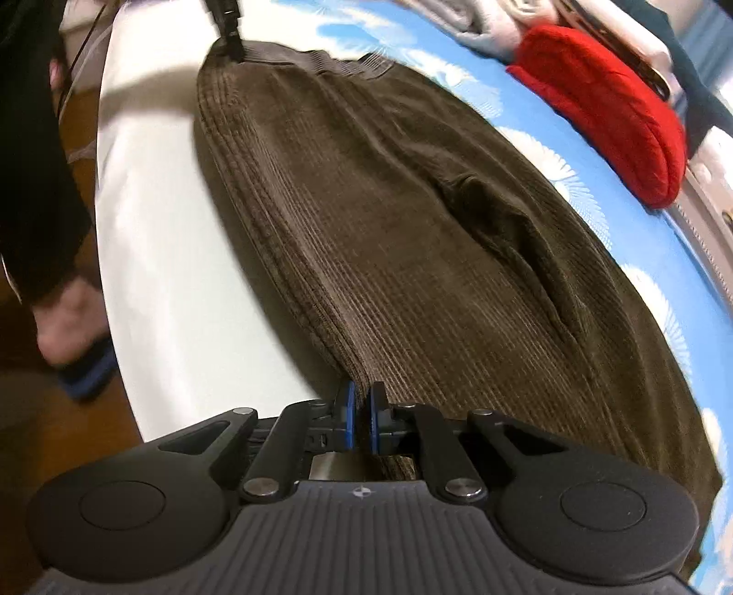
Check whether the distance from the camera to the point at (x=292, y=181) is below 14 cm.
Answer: No
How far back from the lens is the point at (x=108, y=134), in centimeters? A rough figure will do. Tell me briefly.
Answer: The point at (x=108, y=134) has a depth from the camera of 26 cm.
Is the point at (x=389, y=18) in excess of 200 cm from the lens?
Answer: No
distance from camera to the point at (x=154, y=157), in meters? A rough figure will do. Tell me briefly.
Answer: The z-distance from the camera to the point at (x=154, y=157) is 0.26 m.
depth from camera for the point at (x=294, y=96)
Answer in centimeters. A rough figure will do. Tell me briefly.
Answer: The distance from the camera to the point at (x=294, y=96) is 31 cm.
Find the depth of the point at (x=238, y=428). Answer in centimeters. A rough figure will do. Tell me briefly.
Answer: The point at (x=238, y=428) appears at a camera distance of 8 cm.
